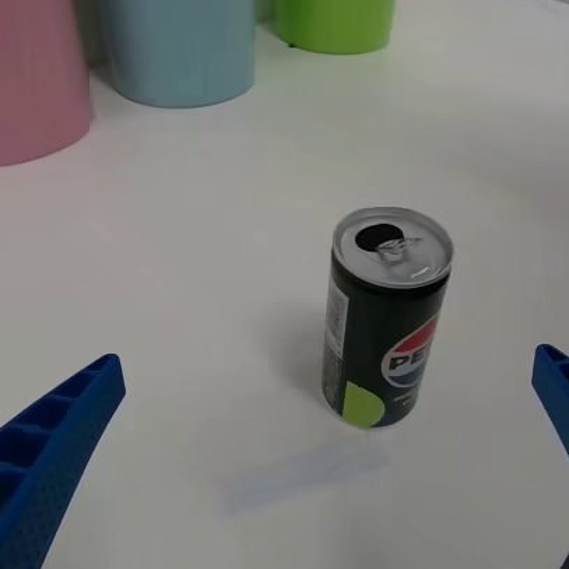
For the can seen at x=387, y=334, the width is 5.0 centimetres.
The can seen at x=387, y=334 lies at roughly 23.4 centimetres from the camera.
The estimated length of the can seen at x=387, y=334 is 11.0 centimetres.
